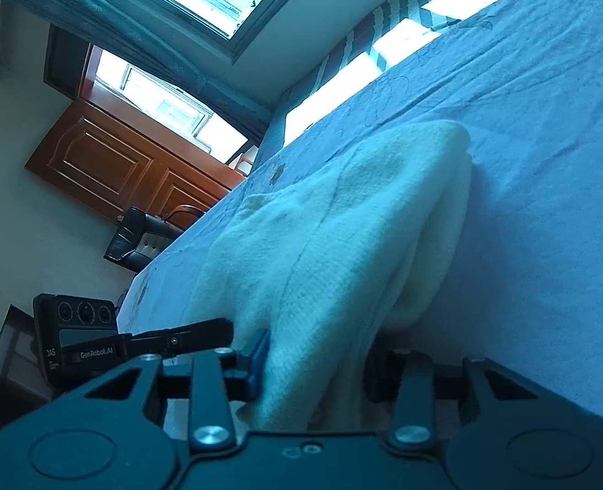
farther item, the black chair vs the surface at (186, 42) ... The black chair.
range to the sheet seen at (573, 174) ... 11 centimeters.
